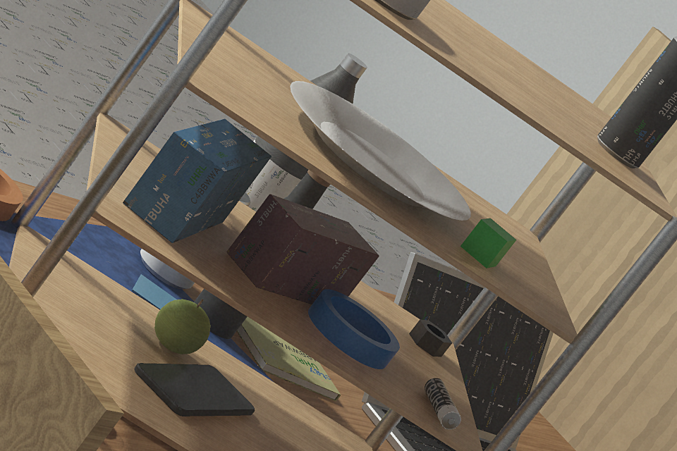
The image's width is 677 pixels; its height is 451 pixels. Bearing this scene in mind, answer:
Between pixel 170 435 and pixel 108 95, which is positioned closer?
pixel 170 435

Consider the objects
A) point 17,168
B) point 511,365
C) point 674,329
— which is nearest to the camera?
point 511,365

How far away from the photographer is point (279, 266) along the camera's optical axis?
7.498 ft

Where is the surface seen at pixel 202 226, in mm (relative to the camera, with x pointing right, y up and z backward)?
(-139, -1, -2310)

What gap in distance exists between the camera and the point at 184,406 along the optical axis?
2.325 m

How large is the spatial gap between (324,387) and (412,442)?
128 millimetres

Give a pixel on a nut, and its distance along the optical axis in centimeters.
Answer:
[430, 338], 247.3 centimeters

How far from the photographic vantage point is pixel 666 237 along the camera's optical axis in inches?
86.70

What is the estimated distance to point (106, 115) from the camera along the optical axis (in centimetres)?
246.1

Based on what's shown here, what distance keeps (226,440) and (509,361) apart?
0.653m

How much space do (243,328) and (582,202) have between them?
2.443 ft

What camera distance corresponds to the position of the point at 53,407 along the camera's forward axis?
1713 millimetres

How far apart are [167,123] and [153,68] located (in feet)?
1.644

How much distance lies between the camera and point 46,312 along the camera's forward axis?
2.327 m

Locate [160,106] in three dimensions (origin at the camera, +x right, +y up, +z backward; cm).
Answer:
(-16.7, 11.1, -212.8)

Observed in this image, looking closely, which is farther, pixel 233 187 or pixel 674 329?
pixel 674 329

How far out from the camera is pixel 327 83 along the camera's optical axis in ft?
9.114

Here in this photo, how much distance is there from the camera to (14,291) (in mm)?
1762
